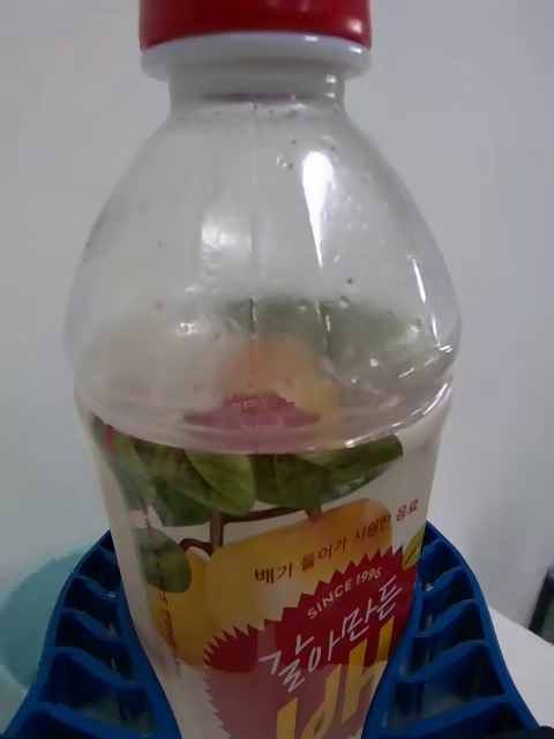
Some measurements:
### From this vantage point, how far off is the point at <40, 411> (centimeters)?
31 centimeters

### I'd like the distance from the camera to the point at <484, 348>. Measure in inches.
27 inches

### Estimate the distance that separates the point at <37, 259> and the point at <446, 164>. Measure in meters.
0.44 meters

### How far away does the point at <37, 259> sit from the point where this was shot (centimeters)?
28 centimeters

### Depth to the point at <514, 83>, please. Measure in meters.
0.54 meters

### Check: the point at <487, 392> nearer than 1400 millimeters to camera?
yes

